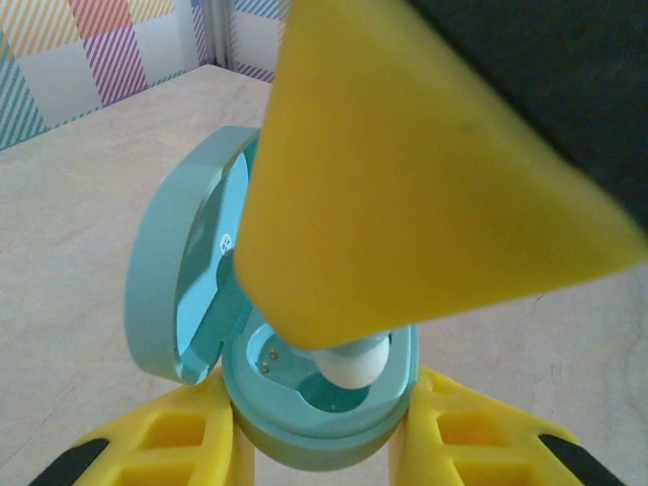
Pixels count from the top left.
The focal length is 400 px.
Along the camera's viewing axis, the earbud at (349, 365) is 62 millimetres out.
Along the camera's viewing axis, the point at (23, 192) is 407 millimetres out.
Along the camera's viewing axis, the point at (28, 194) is 407 millimetres out.
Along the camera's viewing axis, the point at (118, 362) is 282 millimetres out.
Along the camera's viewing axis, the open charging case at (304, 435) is 66 millimetres out.
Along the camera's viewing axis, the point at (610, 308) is 357 millimetres out.
